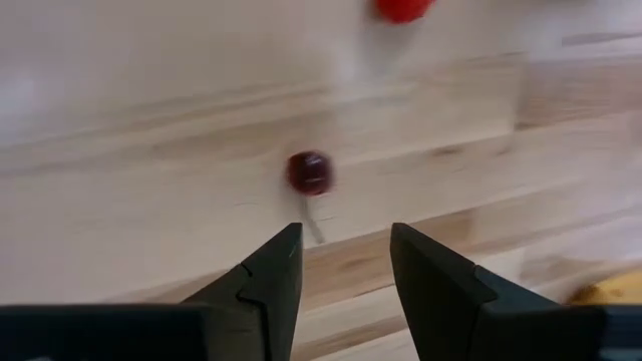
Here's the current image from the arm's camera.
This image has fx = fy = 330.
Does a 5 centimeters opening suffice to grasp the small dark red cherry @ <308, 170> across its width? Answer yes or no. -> Yes.
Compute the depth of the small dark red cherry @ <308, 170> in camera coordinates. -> Roughly 14.1 centimeters.
